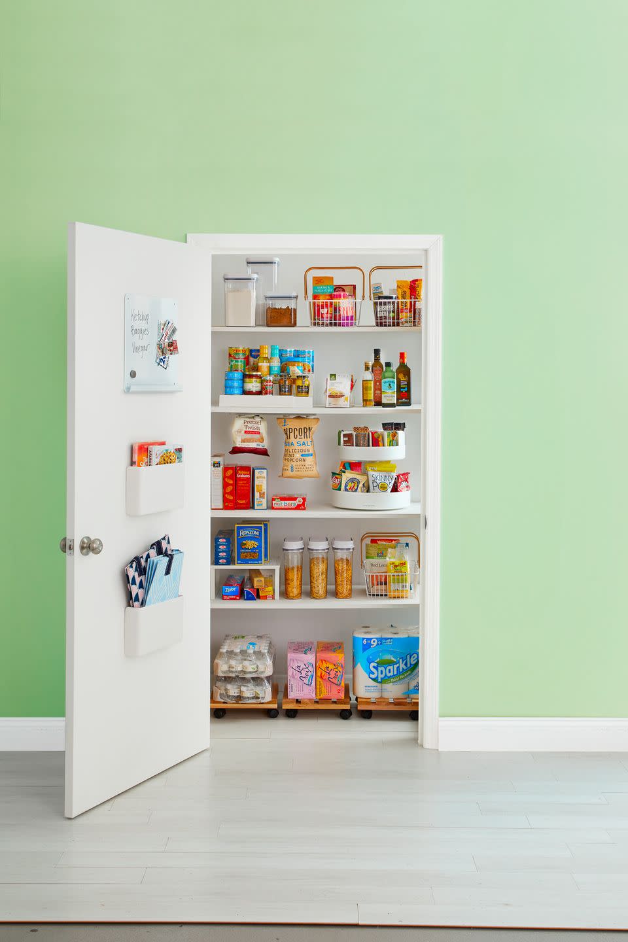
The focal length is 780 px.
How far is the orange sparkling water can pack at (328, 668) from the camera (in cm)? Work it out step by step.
Endpoints: (330, 641), (330, 701)
Physical size ≈ 27.2 cm
Apparent size = 701 - 641 = 60 px
Distance from the camera = focal length · physical size / apparent size = 780 · 27.2 / 60 = 353.6 cm
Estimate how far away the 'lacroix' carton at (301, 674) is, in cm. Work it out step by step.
Endpoints: (301, 641), (300, 701)
Physical size ≈ 27.1 cm
Apparent size = √((301 - 300)² + (701 - 641)²) = 60 px
Distance from the camera = focal length · physical size / apparent size = 780 · 27.1 / 60 = 352.3 cm
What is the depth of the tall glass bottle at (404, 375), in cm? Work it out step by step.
Endpoints: (403, 351), (404, 406)
Physical size ≈ 25.1 cm
Apparent size = √((404 - 403)² + (406 - 351)²) = 55 px
Distance from the camera = focal length · physical size / apparent size = 780 · 25.1 / 55 = 356.0 cm
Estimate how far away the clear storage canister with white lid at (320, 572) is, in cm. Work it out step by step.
Endpoints: (318, 540), (315, 599)
Physical size ≈ 27.5 cm
Apparent size = √((318 - 315)² + (599 - 540)²) = 59 px
Distance from the camera = focal length · physical size / apparent size = 780 · 27.5 / 59 = 363.6 cm
